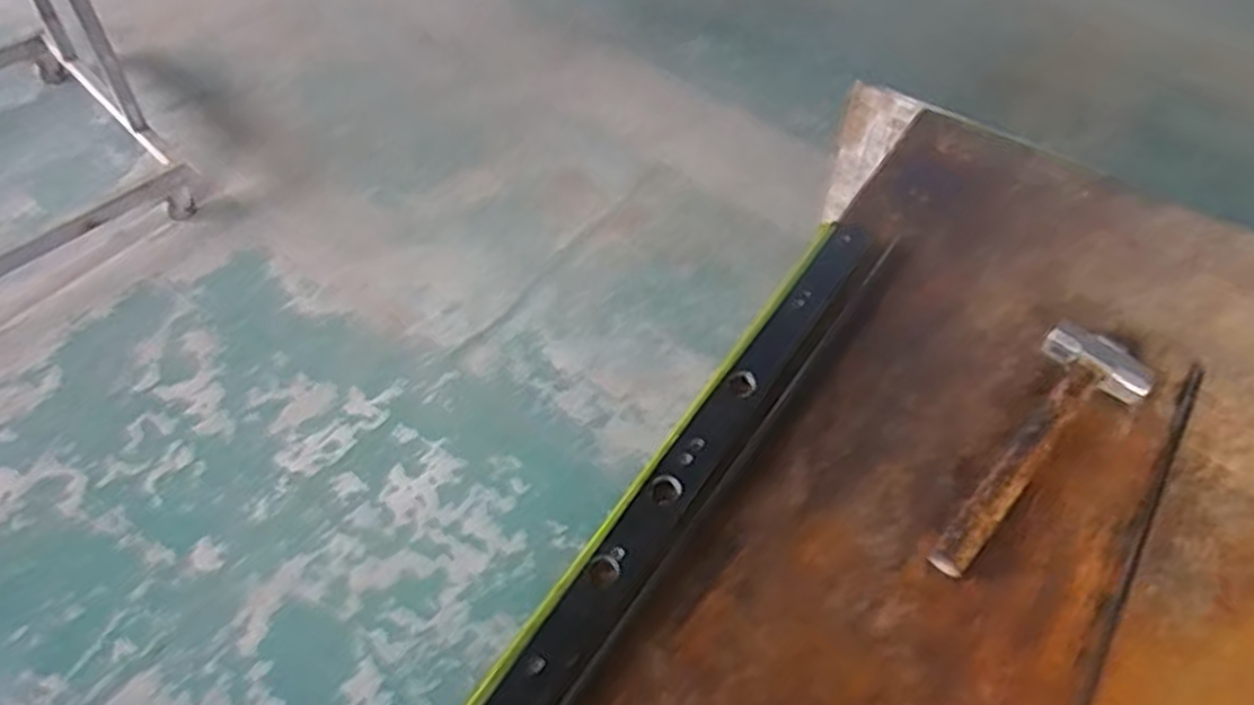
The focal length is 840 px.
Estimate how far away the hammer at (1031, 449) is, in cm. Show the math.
Edges: (927, 561), (1133, 355)
Actual span across the view ~ 27.7 cm
Span in the image = sqrt((1133 - 927)**2 + (561 - 355)**2) = 291 px
Depth = focal length * actual span / span in the image = 840 * 27.7 / 291 = 80.0 cm
